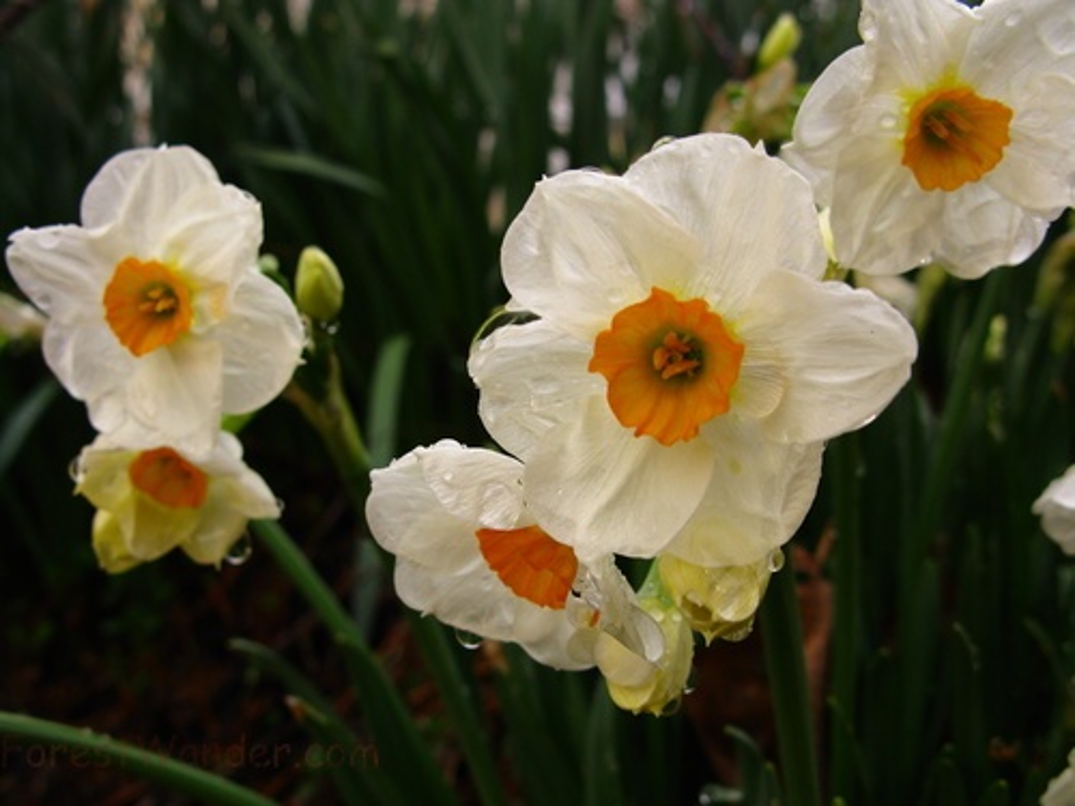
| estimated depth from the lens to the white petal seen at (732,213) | 161 millimetres |
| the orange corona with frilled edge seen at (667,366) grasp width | 14 millimetres |
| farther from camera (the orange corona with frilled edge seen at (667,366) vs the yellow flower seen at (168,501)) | the yellow flower |
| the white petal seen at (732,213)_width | 19 millimetres |
